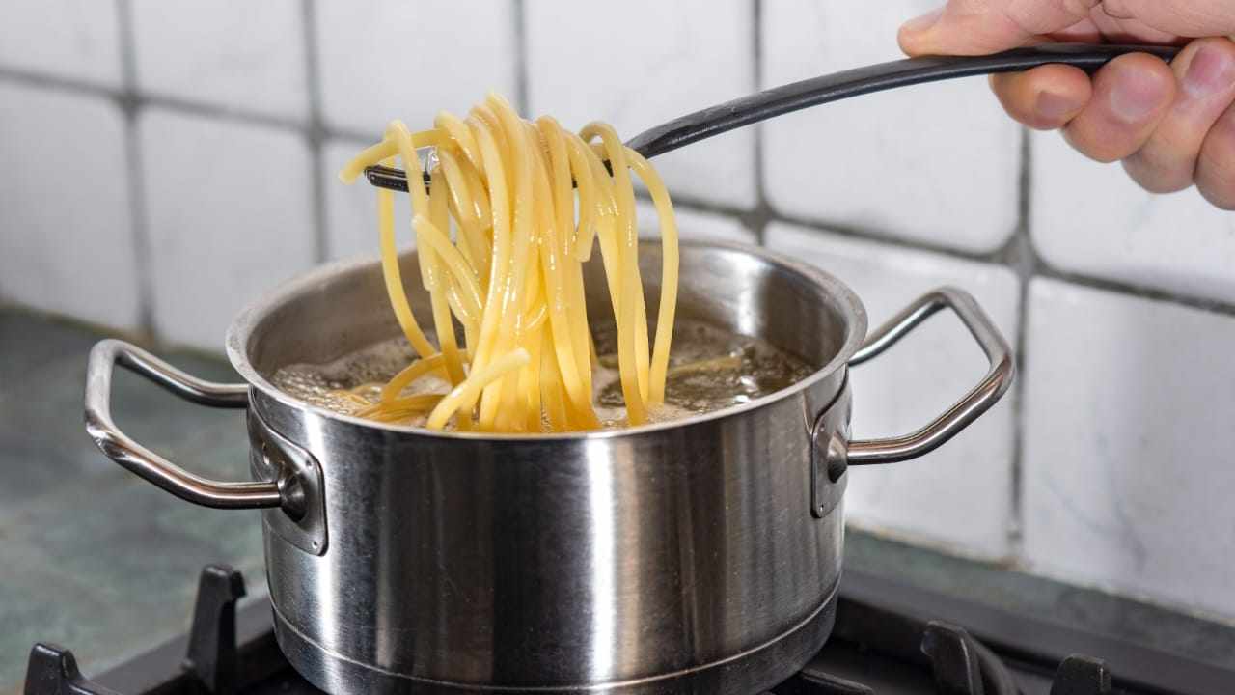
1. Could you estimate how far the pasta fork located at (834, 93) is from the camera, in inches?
32.2 inches
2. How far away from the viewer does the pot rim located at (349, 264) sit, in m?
0.877 meters
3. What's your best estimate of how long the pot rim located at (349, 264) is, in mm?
197 millimeters
